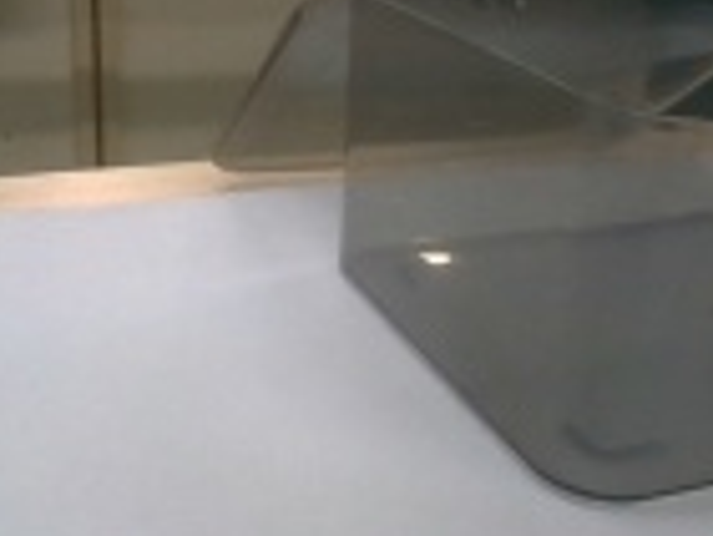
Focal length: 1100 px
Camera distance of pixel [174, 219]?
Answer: About 0.412 m
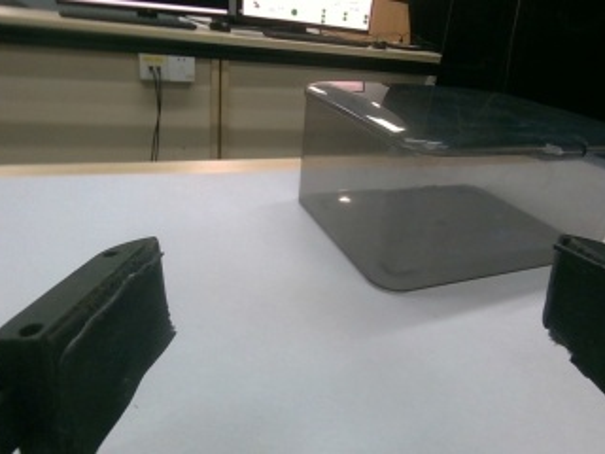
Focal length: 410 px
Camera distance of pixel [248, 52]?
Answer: About 1.286 m
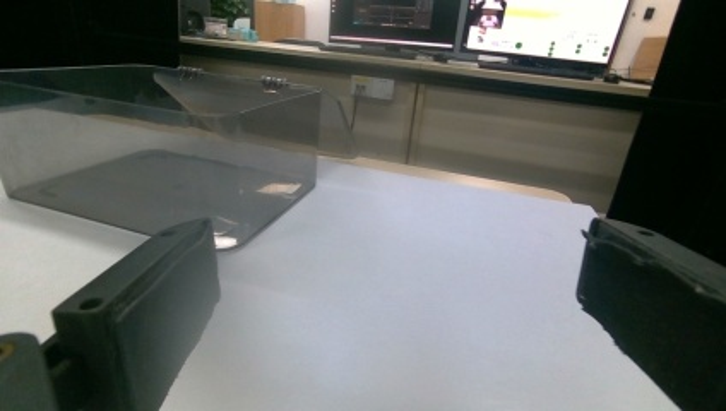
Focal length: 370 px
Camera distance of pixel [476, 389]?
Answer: About 0.178 m
